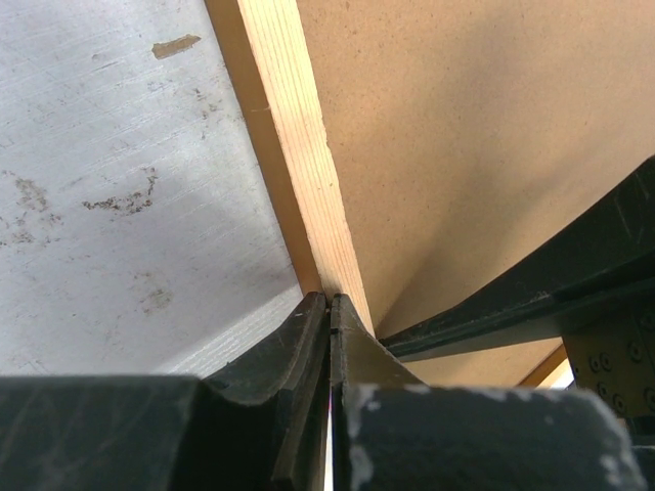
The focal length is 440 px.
please estimate depth for point [186, 130]
[millimeters] Roughly is fine. Just the number.
Answer: 123
How far would I have to move to get from point [99, 68] to point [444, 90] in a straight line, in millimeters? Roughly is fine. Just the number.
Answer: 111
the depth at point [312, 103], in millimeters? Roughly is fine. Just the number.
Answer: 122
For this image, determine the depth of point [99, 68]. [millimeters] Roughly is fine. Just the number.
Answer: 107
Tell me the distance between the camera and point [224, 95]. [millimeters] Roughly is fine. Just the number.
Answer: 125
Could you estimate how far point [140, 371] is from the camera, in millimeters? Roughly is fine. Just the number.
Answer: 141
